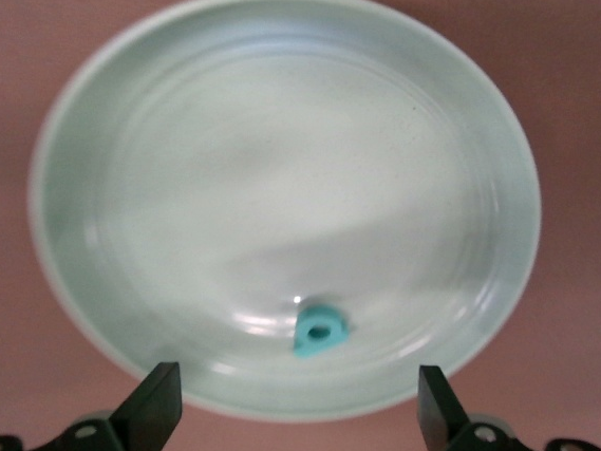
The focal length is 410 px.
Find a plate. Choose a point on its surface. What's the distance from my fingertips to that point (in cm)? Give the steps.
Where the fingertips would meet: at (303, 374), depth ≈ 16.4 cm
Plate: at (267, 154), depth ≈ 16.4 cm
Ahead = object depth - fingertip depth = 16.4 - 16.4 = 0.0 cm
Right of the fingertips ≈ -1.4 cm
Down from the fingertips ≈ -8.8 cm
Distance = √(ahead² + right² + down²) = √(0.0² + (-1.4)² + (-8.8)²) = 8.9 cm
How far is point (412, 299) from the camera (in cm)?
19.9
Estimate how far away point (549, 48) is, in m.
0.148
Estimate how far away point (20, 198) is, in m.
0.174
